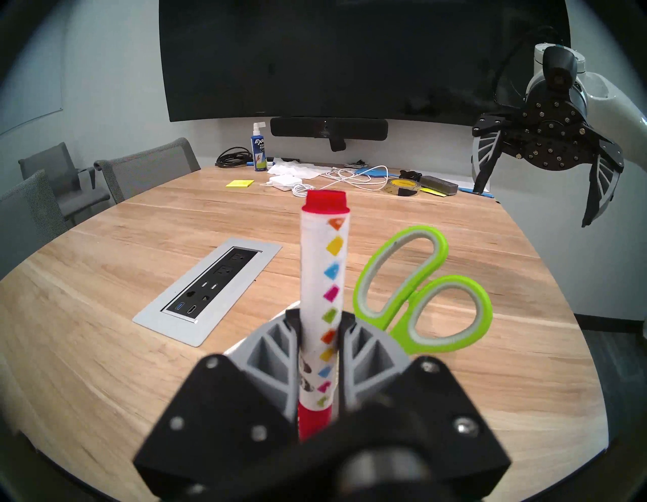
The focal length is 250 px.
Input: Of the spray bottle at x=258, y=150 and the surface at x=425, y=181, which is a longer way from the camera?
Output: spray bottle at x=258, y=150
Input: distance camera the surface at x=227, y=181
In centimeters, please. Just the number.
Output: 88.3
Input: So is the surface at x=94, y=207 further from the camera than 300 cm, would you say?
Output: nope
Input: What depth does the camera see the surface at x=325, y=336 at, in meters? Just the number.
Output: 0.102
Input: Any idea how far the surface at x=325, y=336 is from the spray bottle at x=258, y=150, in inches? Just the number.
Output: 39.5
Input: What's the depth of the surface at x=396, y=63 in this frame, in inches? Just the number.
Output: 29.7
